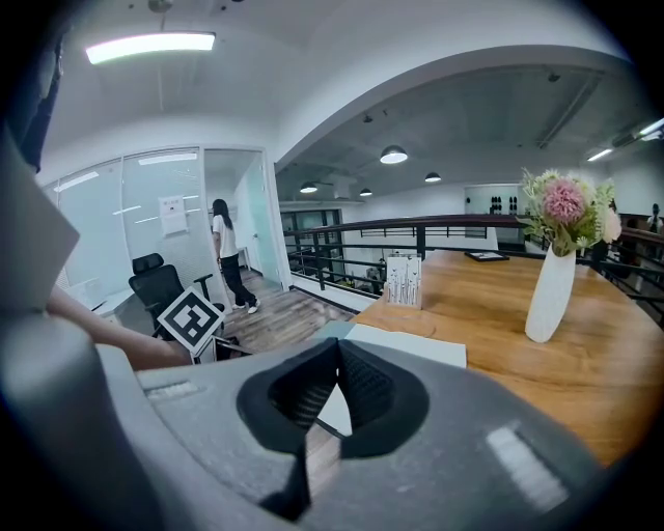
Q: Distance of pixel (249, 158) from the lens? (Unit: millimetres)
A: 2175 millimetres
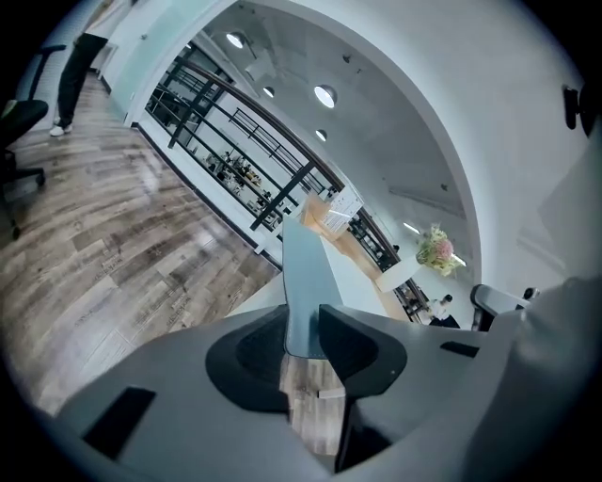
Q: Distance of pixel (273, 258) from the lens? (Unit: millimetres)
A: 1377 millimetres
